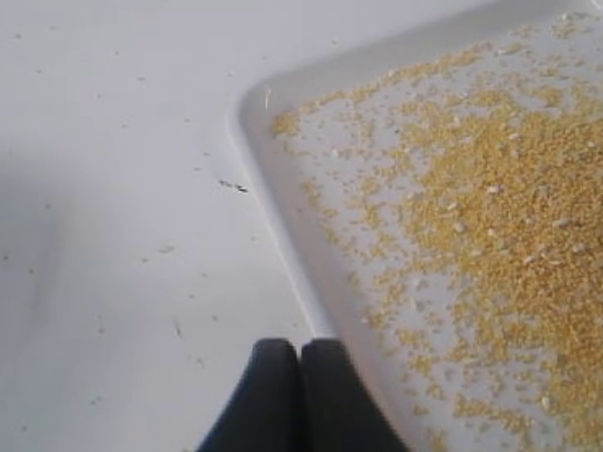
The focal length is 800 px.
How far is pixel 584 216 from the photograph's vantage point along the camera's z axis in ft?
0.943

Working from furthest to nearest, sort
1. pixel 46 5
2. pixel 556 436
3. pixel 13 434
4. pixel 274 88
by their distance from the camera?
1. pixel 46 5
2. pixel 274 88
3. pixel 13 434
4. pixel 556 436

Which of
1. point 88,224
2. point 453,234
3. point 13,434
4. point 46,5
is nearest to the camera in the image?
point 13,434

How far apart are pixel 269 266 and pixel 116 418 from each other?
0.246ft

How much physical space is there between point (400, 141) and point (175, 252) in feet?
0.334

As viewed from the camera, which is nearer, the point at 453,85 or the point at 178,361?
the point at 178,361

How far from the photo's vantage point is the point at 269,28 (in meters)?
0.396

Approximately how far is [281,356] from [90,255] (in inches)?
8.58

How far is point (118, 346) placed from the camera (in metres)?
0.282

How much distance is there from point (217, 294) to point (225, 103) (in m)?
0.107

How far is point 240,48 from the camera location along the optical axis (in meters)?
0.389

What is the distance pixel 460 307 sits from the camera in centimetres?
27.1

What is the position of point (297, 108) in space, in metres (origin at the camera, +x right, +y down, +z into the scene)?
(-0.002, -0.052, 0.351)

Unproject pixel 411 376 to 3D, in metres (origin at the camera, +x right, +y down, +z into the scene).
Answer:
(0.035, 0.047, 0.258)

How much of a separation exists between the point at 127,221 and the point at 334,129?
94mm

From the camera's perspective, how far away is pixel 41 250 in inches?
12.49

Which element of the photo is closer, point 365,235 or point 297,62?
point 365,235

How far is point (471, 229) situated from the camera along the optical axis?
292 millimetres

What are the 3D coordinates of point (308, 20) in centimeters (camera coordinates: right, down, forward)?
(0.4, -10.3, 39.7)

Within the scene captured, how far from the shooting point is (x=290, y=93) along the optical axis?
0.354 m

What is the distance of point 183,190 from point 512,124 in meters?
0.136

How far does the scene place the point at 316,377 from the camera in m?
0.102

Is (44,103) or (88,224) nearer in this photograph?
(88,224)
